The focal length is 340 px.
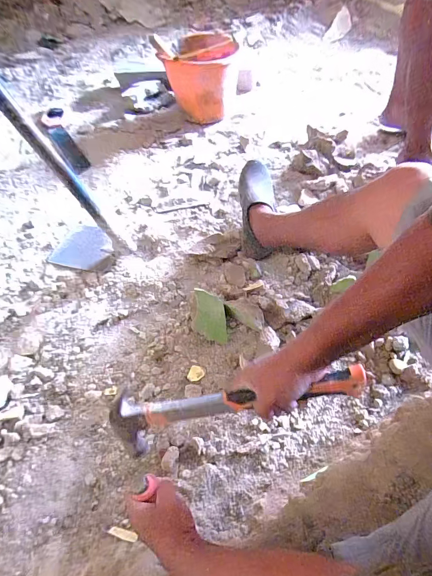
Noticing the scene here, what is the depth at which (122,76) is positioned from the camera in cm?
160.9

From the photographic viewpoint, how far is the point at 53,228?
113.4 cm

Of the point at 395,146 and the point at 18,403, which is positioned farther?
the point at 395,146

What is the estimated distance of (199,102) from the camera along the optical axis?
4.370 ft

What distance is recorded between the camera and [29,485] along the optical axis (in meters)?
0.641

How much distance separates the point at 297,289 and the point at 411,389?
0.333 meters

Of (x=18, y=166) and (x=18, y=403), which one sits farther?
(x=18, y=166)

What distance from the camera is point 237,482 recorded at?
1.955ft

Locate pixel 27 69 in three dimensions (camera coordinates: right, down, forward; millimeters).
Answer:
(-911, -1054, 1893)

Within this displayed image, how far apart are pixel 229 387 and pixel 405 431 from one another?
34.1 centimetres

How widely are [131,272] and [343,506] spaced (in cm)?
74.5

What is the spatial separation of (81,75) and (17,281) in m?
1.251

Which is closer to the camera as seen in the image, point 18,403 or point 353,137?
point 18,403

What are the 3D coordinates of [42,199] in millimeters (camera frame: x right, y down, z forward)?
(-565, -282, 1222)

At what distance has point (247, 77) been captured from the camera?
1491mm

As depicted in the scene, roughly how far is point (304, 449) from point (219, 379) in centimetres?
22.1

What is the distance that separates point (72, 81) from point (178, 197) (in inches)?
41.99

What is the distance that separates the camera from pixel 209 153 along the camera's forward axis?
4.156 ft

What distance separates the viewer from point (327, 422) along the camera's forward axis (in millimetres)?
653

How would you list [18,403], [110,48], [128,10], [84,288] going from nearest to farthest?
[18,403], [84,288], [110,48], [128,10]

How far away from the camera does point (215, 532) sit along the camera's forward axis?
0.541 metres

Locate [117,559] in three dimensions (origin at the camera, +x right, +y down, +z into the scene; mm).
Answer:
(-152, 423, 505)

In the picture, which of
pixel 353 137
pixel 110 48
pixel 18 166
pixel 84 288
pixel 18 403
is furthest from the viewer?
pixel 110 48
